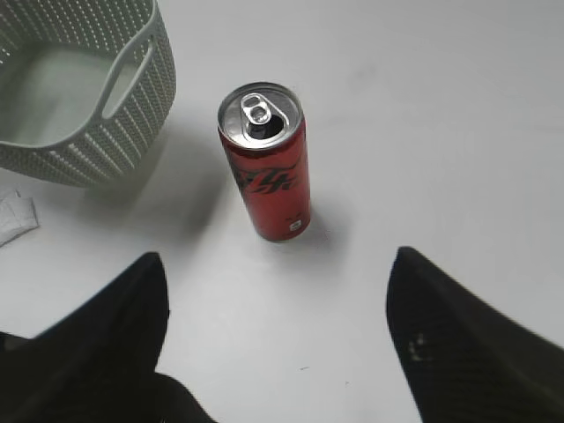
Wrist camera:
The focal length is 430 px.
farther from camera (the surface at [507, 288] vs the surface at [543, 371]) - The surface at [507, 288].
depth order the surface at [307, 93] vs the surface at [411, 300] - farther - The surface at [307, 93].
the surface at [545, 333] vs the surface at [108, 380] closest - The surface at [108, 380].
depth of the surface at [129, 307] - 9 centimeters.
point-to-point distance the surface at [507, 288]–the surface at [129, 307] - 32 centimeters.
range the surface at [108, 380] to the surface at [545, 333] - 33 centimeters.
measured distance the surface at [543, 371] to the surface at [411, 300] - 4 centimeters.
